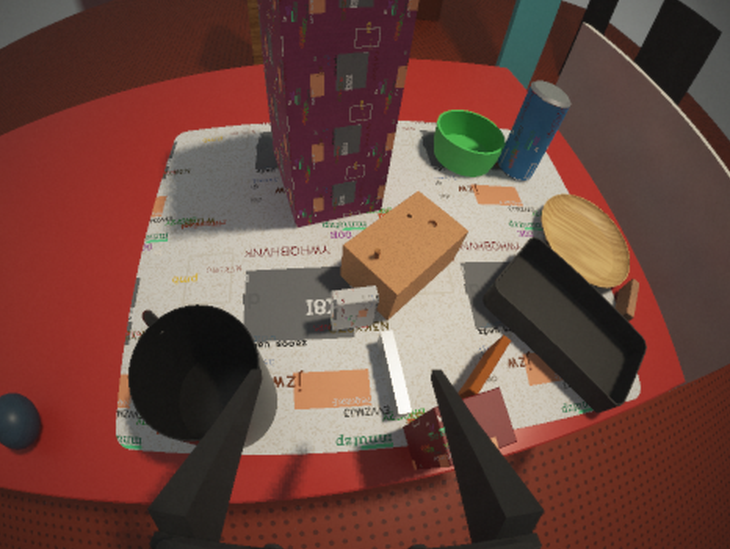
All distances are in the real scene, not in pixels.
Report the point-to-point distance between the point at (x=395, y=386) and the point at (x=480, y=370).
72 millimetres
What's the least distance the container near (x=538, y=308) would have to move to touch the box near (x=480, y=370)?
34 millimetres
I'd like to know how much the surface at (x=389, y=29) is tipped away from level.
90°
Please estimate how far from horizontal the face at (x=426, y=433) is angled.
90°
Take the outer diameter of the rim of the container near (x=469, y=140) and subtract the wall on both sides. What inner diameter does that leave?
86 millimetres
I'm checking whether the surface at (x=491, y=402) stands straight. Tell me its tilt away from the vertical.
90°
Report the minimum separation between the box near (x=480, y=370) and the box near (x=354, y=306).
101 millimetres
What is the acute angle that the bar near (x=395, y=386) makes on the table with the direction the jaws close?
80°
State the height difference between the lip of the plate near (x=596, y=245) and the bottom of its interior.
13 millimetres
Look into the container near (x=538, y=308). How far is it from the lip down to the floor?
32 millimetres
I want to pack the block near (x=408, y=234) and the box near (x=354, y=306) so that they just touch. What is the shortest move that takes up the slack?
7 millimetres
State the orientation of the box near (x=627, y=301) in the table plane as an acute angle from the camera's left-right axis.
56°
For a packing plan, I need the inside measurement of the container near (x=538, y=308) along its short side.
91 millimetres
